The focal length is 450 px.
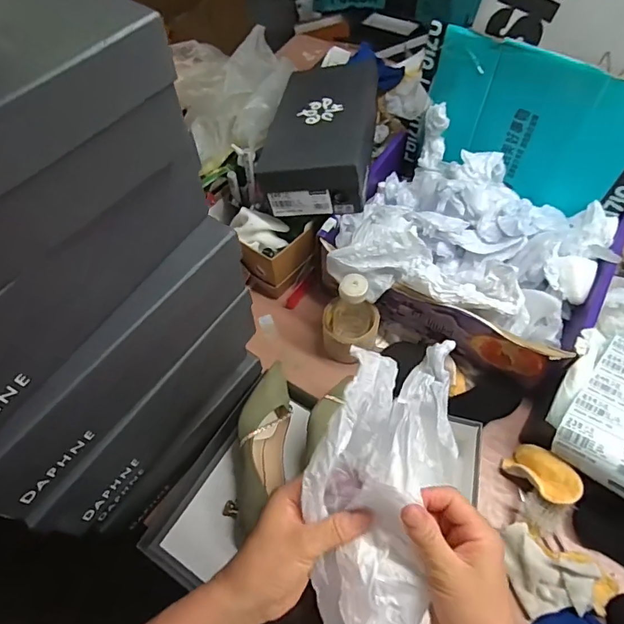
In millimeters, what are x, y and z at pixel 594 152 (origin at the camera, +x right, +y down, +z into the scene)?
(406, -230, 668)

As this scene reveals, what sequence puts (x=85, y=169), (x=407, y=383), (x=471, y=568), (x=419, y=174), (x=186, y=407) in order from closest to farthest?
(x=85, y=169), (x=471, y=568), (x=186, y=407), (x=407, y=383), (x=419, y=174)

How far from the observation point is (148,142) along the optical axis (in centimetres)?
30.4

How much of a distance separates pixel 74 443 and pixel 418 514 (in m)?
0.288

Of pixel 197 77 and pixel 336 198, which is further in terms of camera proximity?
pixel 197 77

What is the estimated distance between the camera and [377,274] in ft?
2.173

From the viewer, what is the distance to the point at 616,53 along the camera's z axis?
565mm

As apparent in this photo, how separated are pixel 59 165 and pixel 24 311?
4.14 inches

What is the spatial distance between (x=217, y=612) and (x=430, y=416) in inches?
14.62

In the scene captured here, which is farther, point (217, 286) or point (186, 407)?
point (186, 407)

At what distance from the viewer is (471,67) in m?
0.674

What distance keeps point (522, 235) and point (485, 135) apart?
186mm

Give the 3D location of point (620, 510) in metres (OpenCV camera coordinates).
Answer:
(0.416, 0.268, 0.630)

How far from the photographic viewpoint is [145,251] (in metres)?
0.372

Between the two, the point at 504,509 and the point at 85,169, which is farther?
the point at 504,509

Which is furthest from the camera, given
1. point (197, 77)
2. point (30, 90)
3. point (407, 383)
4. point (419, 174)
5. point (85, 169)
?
point (197, 77)

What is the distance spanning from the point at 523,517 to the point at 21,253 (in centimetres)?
64.7

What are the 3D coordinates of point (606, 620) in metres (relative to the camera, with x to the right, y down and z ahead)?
(0.354, 0.372, 0.563)

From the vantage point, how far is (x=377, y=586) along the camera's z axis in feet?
1.119

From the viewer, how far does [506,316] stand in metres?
0.684

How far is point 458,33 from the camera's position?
2.161 feet

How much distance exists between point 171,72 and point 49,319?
7.46 inches

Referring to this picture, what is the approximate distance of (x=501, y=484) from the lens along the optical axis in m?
0.658
